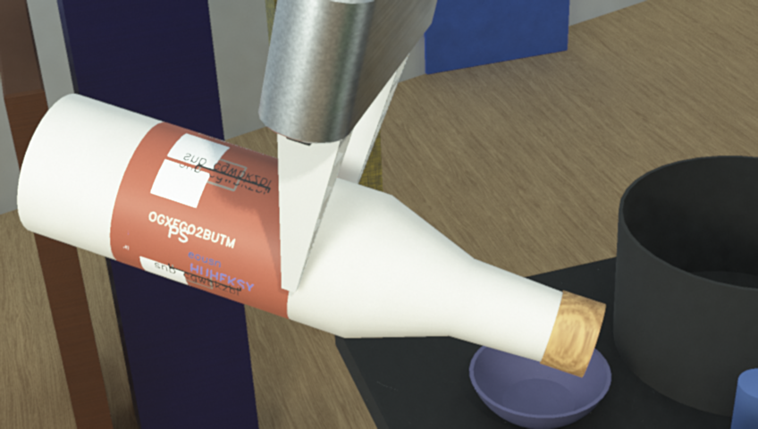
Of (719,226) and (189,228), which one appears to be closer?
(189,228)

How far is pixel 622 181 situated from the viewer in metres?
3.088

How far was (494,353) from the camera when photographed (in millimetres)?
900

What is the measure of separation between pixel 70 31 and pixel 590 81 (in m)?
2.262

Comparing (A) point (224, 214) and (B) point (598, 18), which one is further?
(B) point (598, 18)

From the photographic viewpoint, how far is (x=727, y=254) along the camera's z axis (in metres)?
1.012

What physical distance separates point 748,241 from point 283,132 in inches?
28.51

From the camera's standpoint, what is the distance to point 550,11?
375.6 centimetres

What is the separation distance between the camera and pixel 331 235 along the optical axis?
441 millimetres

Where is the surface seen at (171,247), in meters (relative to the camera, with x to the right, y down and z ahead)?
(-0.080, 0.013, 0.452)

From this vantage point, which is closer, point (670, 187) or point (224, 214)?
point (224, 214)

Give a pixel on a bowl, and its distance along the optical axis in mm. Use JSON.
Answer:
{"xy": [537, 388], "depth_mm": 894}

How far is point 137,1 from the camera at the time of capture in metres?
1.672

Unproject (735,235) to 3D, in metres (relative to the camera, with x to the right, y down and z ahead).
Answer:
(0.305, 0.018, 1.001)

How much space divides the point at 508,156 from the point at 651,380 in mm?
2362

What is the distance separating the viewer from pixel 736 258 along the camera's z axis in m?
1.012

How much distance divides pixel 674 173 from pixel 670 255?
8.0 centimetres

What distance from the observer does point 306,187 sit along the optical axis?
40.5 cm
